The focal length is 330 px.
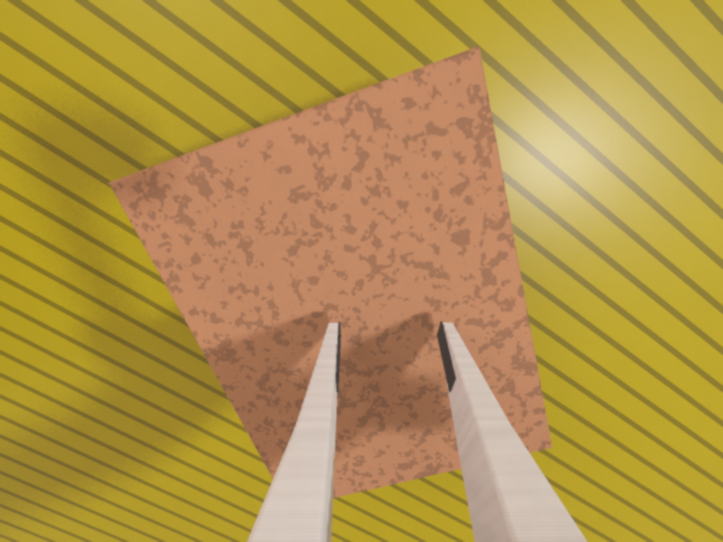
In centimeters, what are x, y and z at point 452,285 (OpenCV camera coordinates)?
(2.9, 0.5, 10.6)

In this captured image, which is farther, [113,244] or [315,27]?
[113,244]

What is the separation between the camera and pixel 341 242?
0.333 feet

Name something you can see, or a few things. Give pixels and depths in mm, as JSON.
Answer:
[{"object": "box", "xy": [359, 252], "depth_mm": 102}]

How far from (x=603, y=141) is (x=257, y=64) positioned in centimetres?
14.2

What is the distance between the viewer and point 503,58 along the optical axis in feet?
0.411

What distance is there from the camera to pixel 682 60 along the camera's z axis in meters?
0.125

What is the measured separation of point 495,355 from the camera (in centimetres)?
11.4

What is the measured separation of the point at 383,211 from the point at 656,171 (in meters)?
0.126

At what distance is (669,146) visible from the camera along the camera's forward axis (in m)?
0.135

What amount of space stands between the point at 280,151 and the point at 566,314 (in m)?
0.150

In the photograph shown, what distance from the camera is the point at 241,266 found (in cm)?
10.4

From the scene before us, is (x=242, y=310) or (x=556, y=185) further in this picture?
(x=556, y=185)

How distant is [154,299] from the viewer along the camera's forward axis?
0.159 metres

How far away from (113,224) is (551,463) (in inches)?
10.30

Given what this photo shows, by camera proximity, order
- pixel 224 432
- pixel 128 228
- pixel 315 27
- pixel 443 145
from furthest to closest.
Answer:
pixel 224 432, pixel 128 228, pixel 315 27, pixel 443 145

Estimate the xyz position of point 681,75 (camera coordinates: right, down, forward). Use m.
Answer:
(0.123, -0.075, 0.126)

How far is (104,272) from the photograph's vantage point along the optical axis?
155 mm
